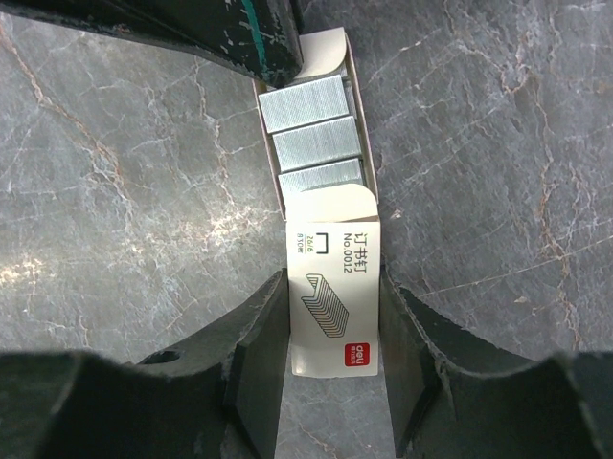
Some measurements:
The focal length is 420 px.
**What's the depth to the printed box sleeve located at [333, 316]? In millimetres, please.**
The depth is 136 millimetres.

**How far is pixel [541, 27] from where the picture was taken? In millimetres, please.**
Depth: 128 millimetres.

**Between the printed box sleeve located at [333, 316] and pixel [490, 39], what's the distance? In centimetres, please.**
My estimate is 10.4 centimetres.

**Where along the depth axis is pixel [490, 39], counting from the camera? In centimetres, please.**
Somewhere near 13.1 centimetres.

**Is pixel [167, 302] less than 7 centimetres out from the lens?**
no

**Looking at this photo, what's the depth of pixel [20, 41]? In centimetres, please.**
Roughly 14.4 centimetres.

